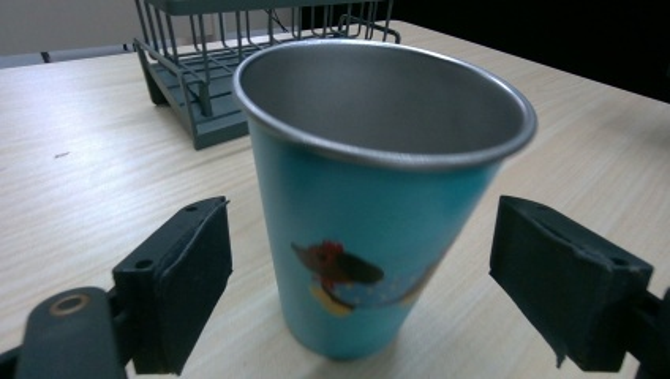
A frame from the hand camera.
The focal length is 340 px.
I wonder if the surface at column 545, row 166 is further away from the camera than the cup at column 372, row 207.
=> yes
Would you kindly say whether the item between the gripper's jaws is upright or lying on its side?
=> It is standing upright.
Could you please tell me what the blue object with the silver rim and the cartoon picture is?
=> It is a metal cup.
Tell me if the surface at column 184, row 352 is farther away than the surface at column 48, row 202.
=> no
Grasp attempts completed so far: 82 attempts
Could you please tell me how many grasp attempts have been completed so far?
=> 82 attempts
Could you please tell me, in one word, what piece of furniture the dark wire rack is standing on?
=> Table
